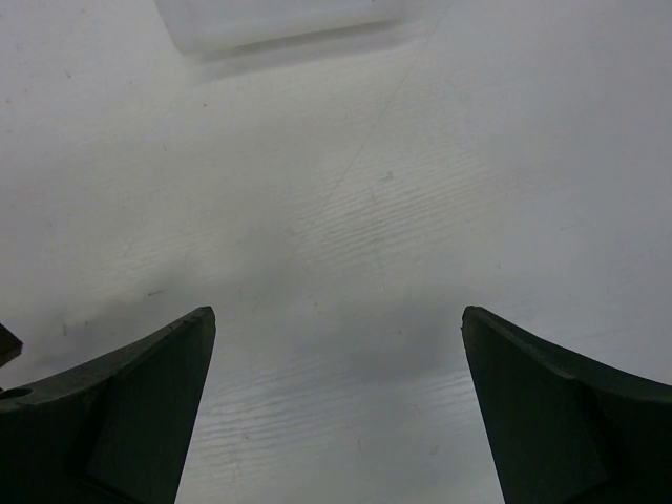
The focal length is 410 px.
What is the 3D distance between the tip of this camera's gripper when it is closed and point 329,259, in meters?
0.078

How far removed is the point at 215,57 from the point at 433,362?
210 millimetres

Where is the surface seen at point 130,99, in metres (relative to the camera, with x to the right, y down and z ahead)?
(-0.126, -0.094, 0.241)

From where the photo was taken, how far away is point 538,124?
0.702 feet

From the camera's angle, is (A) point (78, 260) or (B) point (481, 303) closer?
(B) point (481, 303)

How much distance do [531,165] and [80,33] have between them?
0.272 m

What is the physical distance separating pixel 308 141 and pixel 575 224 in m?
0.148

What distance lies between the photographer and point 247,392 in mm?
228

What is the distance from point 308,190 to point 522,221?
114 millimetres

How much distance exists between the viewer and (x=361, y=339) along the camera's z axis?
221 millimetres

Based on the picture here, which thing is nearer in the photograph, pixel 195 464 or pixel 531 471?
pixel 531 471

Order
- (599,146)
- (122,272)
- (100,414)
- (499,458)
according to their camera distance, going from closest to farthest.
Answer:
(100,414), (499,458), (599,146), (122,272)

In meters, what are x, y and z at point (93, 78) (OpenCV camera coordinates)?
(-0.150, -0.108, 0.244)

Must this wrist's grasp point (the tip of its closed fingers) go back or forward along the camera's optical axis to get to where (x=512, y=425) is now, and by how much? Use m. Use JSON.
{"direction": "back", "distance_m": 0.042}

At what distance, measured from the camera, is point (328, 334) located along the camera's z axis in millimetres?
224

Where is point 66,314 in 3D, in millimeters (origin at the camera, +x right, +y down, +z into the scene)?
(-164, 33, 241)

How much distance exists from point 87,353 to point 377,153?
0.665 ft

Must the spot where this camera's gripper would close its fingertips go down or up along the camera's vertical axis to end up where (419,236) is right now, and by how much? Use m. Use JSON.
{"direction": "up", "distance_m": 0.029}

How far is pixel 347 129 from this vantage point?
8.89 inches

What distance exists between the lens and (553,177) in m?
0.212

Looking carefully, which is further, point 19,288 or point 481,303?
point 19,288

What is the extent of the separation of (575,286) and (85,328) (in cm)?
27.3

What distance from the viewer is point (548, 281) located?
211 millimetres

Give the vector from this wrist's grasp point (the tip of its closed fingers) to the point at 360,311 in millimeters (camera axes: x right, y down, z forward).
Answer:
(10, 10, 73)

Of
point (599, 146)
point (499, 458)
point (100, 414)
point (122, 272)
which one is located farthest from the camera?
point (122, 272)

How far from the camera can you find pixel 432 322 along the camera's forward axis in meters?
0.217

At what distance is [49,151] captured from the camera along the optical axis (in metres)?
0.246
